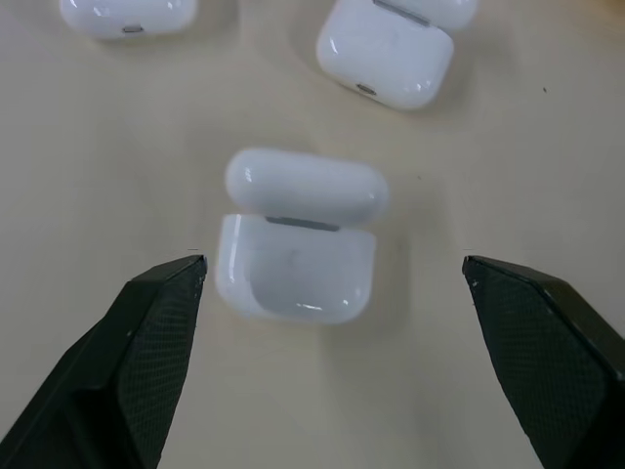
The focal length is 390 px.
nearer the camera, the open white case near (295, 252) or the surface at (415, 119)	open white case near (295, 252)
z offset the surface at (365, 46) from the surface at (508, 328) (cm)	6
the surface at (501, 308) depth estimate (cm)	8
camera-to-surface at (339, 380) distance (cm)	12
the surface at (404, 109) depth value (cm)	15
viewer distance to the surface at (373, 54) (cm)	15
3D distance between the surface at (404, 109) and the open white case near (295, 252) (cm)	7
